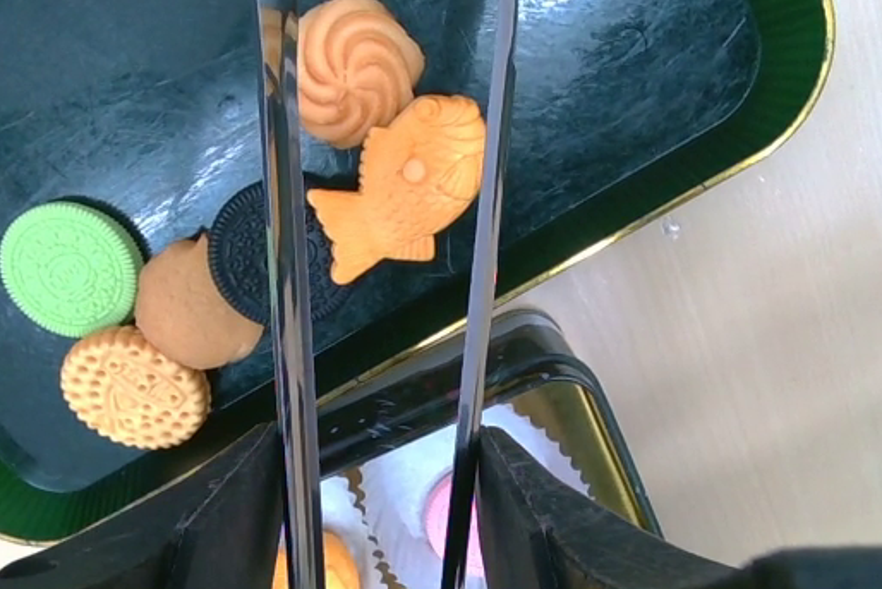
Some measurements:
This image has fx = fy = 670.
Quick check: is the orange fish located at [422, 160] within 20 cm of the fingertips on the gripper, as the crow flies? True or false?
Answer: true
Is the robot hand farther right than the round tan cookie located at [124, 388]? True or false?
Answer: true
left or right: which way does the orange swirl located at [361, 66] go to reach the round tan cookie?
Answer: left
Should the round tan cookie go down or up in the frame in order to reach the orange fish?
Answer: up
